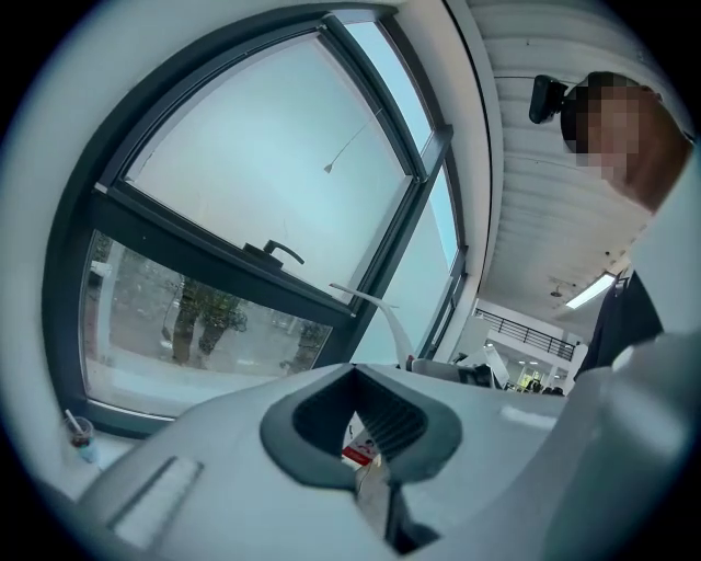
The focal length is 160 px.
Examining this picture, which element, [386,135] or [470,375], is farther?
[386,135]

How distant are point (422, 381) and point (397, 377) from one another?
0.047ft

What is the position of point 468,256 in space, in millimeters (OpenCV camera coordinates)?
(1881, -364, 2335)

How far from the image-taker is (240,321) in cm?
48.7

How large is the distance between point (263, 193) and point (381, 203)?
0.53 meters

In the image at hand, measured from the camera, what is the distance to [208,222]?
0.32m

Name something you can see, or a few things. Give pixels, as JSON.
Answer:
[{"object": "squeegee", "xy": [379, 306]}]

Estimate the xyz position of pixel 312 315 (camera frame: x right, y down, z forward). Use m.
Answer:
(-0.137, 0.126, 0.567)

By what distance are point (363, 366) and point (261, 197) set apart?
0.49 meters

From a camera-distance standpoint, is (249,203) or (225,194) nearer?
(225,194)

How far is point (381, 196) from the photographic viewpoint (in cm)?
73.2

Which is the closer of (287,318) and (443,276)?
(287,318)

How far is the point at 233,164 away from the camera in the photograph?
1.057 ft

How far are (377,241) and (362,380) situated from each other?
71.0 cm

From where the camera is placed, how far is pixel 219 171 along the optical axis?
304 mm

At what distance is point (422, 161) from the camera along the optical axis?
2.364ft

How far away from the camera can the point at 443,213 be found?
54.30 inches

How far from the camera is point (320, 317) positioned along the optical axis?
0.59 metres
